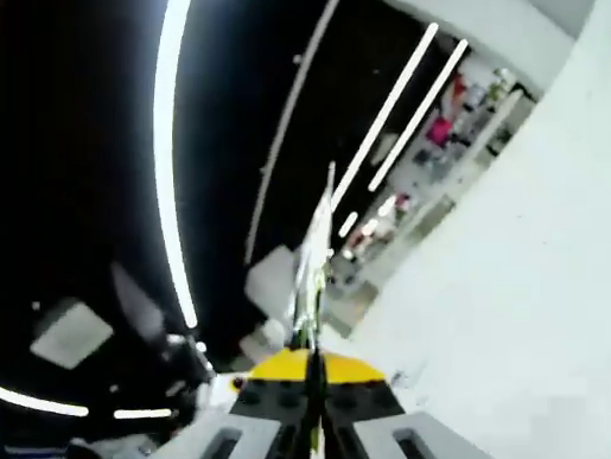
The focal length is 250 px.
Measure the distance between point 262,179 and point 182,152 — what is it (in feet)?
4.270

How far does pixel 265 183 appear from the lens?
3.413 metres

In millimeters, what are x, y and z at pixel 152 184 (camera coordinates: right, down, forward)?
(-1559, -476, 2201)

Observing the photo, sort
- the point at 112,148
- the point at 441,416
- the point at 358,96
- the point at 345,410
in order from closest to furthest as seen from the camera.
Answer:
the point at 345,410 < the point at 441,416 < the point at 112,148 < the point at 358,96

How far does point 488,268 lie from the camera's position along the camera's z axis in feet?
0.934

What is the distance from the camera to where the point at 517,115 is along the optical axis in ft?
7.839

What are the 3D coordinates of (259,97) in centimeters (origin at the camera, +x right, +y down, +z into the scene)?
(-51.1, -142.5, 242.9)

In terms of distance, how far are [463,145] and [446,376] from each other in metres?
4.376

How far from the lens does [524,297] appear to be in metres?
0.164

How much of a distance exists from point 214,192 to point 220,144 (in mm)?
698

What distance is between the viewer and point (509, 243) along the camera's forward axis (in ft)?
0.879

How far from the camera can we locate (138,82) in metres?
1.419

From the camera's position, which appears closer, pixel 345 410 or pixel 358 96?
pixel 345 410

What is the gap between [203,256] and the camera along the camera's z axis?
3702 millimetres

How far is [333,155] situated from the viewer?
166.93 inches

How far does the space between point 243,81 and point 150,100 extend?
94.5 centimetres

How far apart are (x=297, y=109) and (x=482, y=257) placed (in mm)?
3085

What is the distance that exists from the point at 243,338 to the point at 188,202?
3.656m

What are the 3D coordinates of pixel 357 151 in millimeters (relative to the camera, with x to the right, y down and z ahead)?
(971, -1492, 4543)

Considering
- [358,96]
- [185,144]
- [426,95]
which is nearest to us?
[185,144]

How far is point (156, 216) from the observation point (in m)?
2.477

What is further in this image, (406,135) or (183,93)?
(406,135)

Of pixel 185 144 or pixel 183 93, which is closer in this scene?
pixel 183 93
